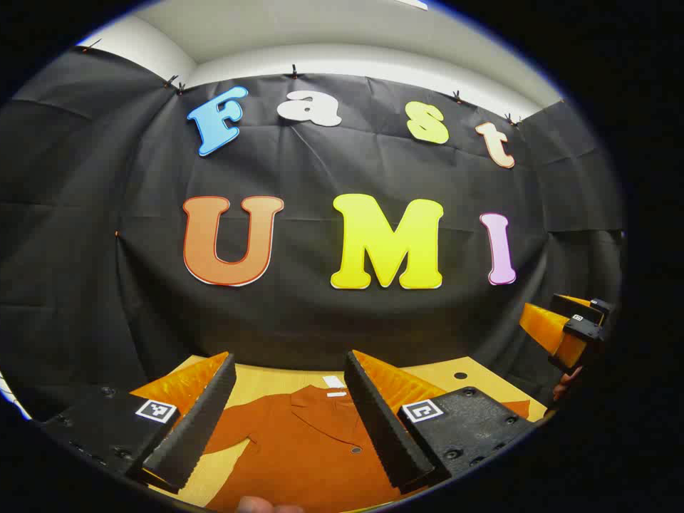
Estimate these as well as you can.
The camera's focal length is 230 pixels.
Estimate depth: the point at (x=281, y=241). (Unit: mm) 628 millimetres
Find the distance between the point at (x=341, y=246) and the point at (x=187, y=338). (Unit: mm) 617 millimetres
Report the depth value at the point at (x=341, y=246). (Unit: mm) 636 millimetres
